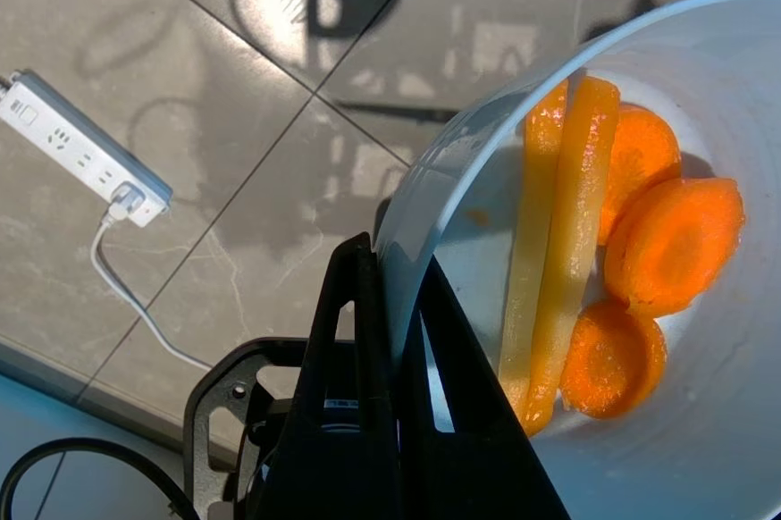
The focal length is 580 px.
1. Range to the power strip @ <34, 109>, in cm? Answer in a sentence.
The estimated depth of the power strip @ <34, 109> from the camera is 64.4 centimeters.
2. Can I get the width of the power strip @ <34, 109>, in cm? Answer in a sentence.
To fit around the power strip @ <34, 109>, the fingers should spread 6.1 centimeters.
